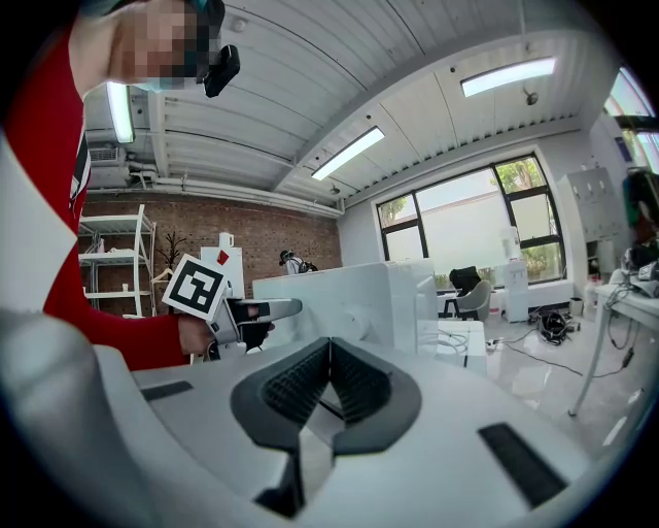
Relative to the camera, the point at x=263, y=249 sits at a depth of 2.74 m.
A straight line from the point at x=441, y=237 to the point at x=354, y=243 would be 1.91 m long.
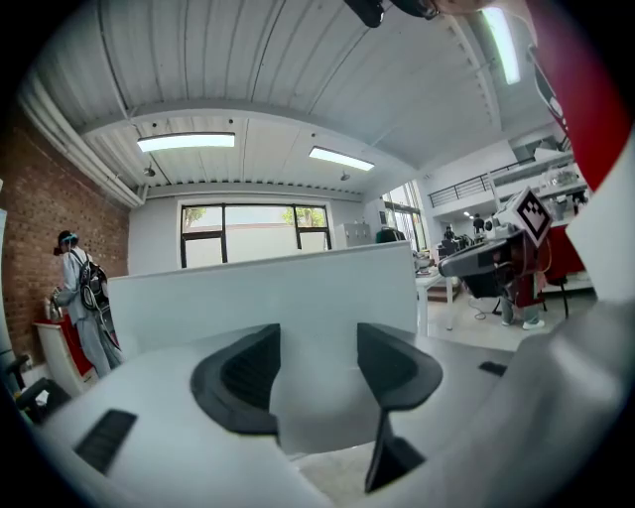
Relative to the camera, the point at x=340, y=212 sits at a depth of 4.07 m.
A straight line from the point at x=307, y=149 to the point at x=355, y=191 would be 2.40 m long.
